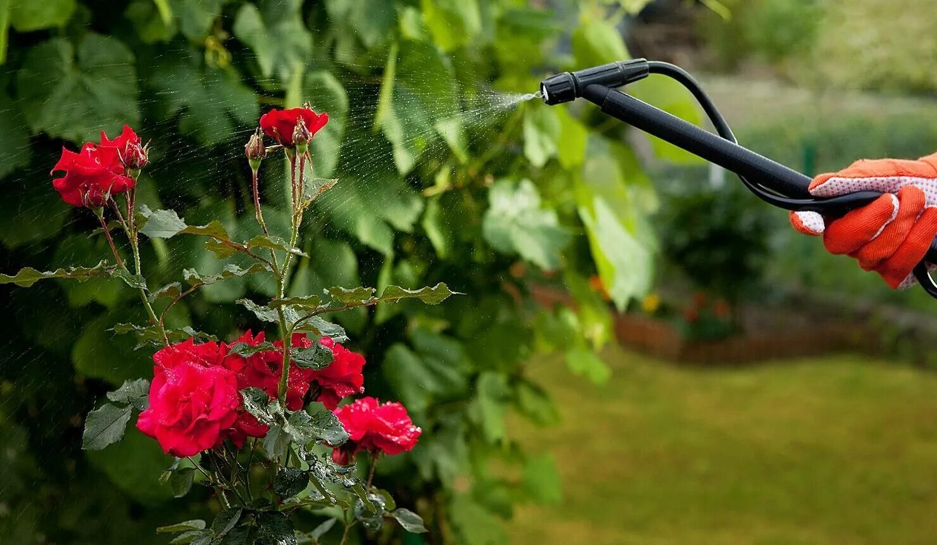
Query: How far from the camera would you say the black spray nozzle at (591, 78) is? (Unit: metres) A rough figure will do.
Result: 1.3 m
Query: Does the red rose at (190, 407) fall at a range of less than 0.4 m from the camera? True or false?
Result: false
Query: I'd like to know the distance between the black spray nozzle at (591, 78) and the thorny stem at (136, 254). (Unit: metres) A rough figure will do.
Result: 0.4 m
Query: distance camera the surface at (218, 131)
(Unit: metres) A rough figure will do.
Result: 1.5 m
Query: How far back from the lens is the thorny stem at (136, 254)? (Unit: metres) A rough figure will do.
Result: 1.1 m
